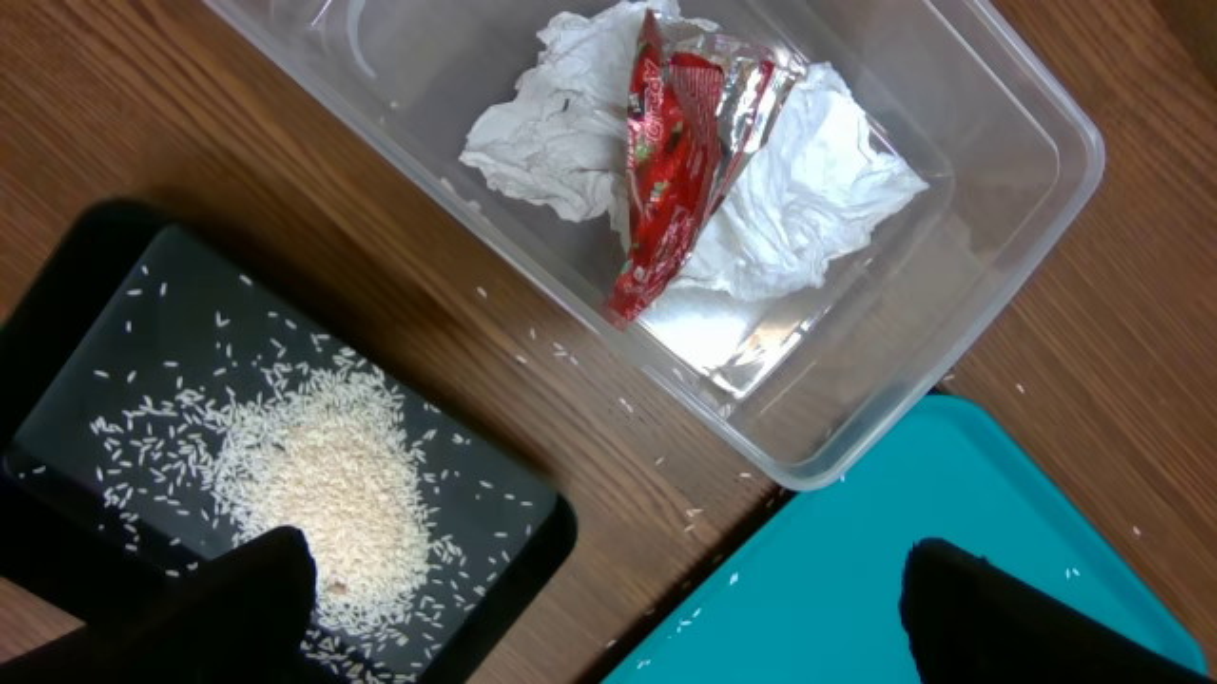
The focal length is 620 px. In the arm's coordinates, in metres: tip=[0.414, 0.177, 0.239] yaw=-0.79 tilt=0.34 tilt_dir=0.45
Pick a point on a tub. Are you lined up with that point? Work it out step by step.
Tub: at (989, 116)
Where the gripper would land: (557, 344)
Gap right in the picture: about 0.184 m
Gap up in the picture: about 0.110 m
Picture right, in the arm's axes = (cos(yaw), sin(yaw)) = (cos(-0.79), sin(-0.79)) = (0.704, -0.710)
Picture up, in the arm's axes = (-sin(yaw), cos(yaw)) = (0.710, 0.704)
Move = gap right * picture right + gap up * picture up = 0.184 * (0.704, -0.710) + 0.110 * (0.710, 0.704) = (0.208, -0.053) m
Goal = tip + move = (0.414, 0.177) + (0.208, -0.053) = (0.622, 0.124) m
Distance to move = sqrt(0.208^2 + (-0.053)^2) = 0.215 m
Lined up (within 0.02 m)? 0.215 >= 0.02, so no
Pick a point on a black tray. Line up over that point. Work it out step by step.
Black tray: at (115, 284)
Where the gripper would land: (557, 344)
Gap right in the picture: about -0.221 m
Gap up in the picture: about 0.031 m
Picture right, in the arm's axes = (cos(yaw), sin(yaw)) = (cos(-0.79), sin(-0.79)) = (0.704, -0.710)
Picture up, in the arm's axes = (-sin(yaw), cos(yaw)) = (0.710, 0.704)
Move = gap right * picture right + gap up * picture up = -0.221 * (0.704, -0.710) + 0.031 * (0.710, 0.704) = (-0.134, 0.179) m
Goal = tip + move = (0.414, 0.177) + (-0.134, 0.179) = (0.280, 0.356) m
Distance to move = sqrt((-0.134)^2 + 0.179^2) = 0.224 m
Lined up before moving (within 0.02 m)? 0.224 >= 0.02, so no
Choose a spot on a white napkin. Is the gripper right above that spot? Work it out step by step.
White napkin: at (799, 209)
Where the gripper would land: (557, 344)
Gap right in the picture: about 0.119 m
Gap up in the picture: about 0.072 m
Picture right, in the arm's axes = (cos(yaw), sin(yaw)) = (cos(-0.79), sin(-0.79)) = (0.704, -0.710)
Picture up, in the arm's axes = (-sin(yaw), cos(yaw)) = (0.710, 0.704)
Move = gap right * picture right + gap up * picture up = 0.119 * (0.704, -0.710) + 0.072 * (0.710, 0.704) = (0.135, -0.034) m
Goal = tip + move = (0.414, 0.177) + (0.135, -0.034) = (0.549, 0.143) m
Distance to move = sqrt(0.135^2 + (-0.034)^2) = 0.139 m
Lined up (within 0.02 m)? 0.139 >= 0.02, so no
